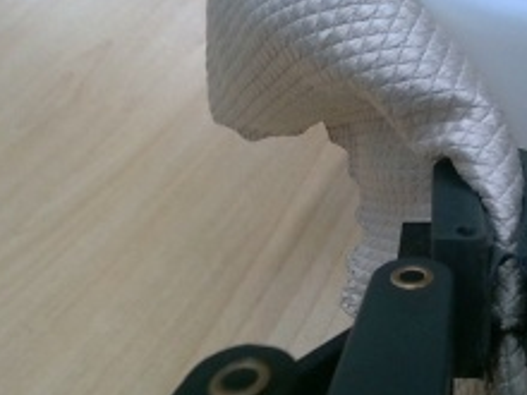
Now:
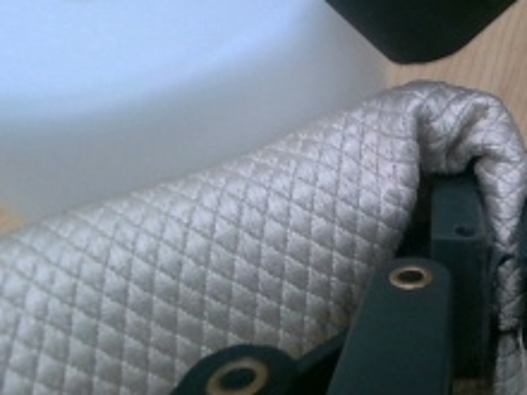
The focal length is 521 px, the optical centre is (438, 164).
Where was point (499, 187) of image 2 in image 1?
moved
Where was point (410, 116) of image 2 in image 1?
moved
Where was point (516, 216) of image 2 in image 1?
moved
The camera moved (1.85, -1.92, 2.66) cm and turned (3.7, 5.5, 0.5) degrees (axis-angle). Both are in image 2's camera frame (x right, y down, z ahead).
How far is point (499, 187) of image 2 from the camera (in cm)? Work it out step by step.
Same point in image 1: it moved, so can't triangulate
Depth by eye ~ 9.0 cm
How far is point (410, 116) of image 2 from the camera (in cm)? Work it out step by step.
Same point in image 1: it moved, so can't triangulate
Depth by eye ~ 8.4 cm
